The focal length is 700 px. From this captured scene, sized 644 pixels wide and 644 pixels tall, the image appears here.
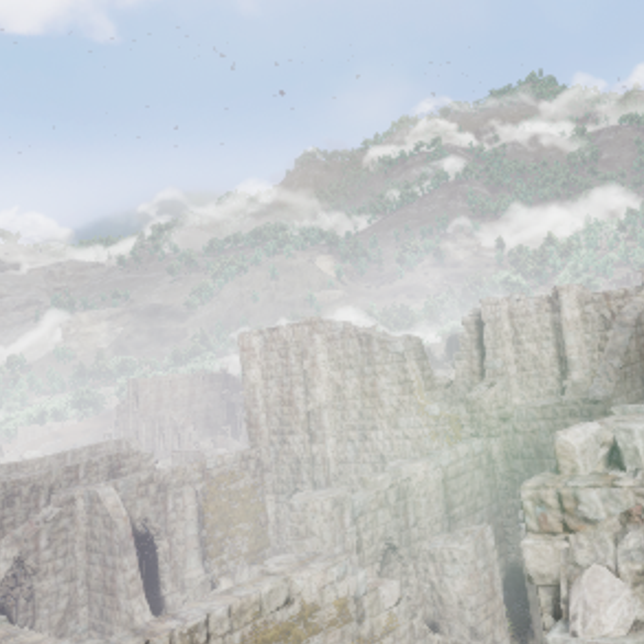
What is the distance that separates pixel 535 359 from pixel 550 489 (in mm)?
33644

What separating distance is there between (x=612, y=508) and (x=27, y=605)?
33968mm

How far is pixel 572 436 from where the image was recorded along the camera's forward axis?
241 inches

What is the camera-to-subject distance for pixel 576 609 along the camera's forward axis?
214 inches

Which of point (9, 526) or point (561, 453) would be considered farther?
point (9, 526)

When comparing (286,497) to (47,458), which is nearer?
(286,497)

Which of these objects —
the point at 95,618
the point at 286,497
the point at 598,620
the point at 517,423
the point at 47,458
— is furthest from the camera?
the point at 47,458

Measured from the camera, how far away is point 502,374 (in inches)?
1516

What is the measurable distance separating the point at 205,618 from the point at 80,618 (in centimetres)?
2103

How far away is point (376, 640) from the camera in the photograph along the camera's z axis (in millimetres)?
16178

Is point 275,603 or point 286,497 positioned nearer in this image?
point 275,603

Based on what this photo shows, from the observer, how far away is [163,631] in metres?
13.0

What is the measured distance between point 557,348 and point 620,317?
7.54 meters

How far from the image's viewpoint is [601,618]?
534 cm

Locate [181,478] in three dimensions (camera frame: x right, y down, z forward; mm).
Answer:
(-6252, 6887, 35959)

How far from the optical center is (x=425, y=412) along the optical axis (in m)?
31.9

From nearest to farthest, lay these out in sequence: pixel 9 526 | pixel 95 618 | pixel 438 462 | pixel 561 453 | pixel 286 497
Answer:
pixel 561 453
pixel 438 462
pixel 95 618
pixel 9 526
pixel 286 497

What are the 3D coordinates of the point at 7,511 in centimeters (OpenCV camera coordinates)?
(-1327, 770, 3447)

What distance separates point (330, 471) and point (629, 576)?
30756mm

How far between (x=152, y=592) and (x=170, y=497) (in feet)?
12.4

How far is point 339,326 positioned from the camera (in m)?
35.3

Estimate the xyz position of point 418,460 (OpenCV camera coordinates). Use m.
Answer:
(3.61, 4.70, 26.14)

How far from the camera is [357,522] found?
23455mm
